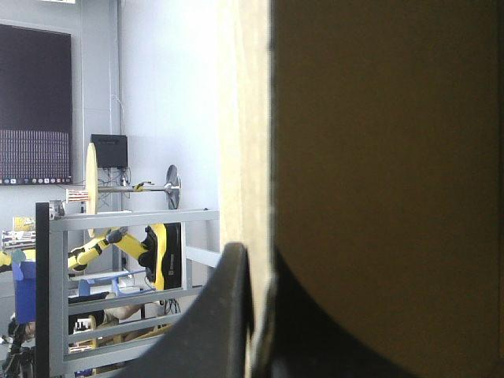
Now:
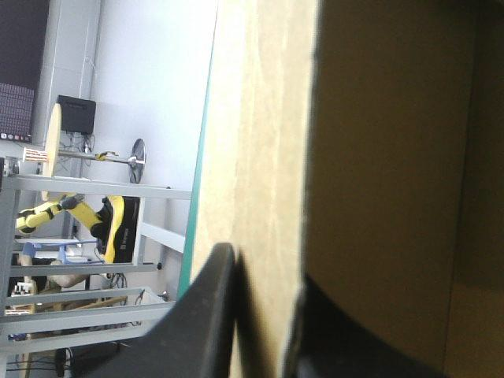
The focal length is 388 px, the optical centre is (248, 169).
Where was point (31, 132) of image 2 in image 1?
[71, 173]
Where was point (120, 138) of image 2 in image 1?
[154, 167]
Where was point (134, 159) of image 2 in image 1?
[169, 185]
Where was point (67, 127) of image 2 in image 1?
[103, 163]
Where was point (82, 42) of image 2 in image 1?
[106, 81]
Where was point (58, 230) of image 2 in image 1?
[108, 264]
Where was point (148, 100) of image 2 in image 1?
[175, 126]
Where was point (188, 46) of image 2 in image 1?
[205, 68]
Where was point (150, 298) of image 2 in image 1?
hidden
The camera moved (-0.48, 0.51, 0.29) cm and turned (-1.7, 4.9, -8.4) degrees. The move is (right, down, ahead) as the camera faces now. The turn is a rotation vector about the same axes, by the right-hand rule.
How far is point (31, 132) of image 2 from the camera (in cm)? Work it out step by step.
In image 1: (71, 173)
Lens distortion: small
With the camera's turn undone = (71, 173) rotated by (1.7, -4.9, 8.4) degrees = (31, 132)
Disparity in x = 31 − 31 = 0 px, too small to triangulate
Depth ≈ 443.7 cm
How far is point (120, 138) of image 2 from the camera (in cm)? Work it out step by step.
In image 1: (154, 167)
Lens distortion: small
With the camera's turn undone = (154, 167) rotated by (1.7, -4.9, 8.4) degrees = (120, 139)
Disparity in y = 139 − 138 = 1 px, too small to triangulate
Depth ≈ 385.6 cm
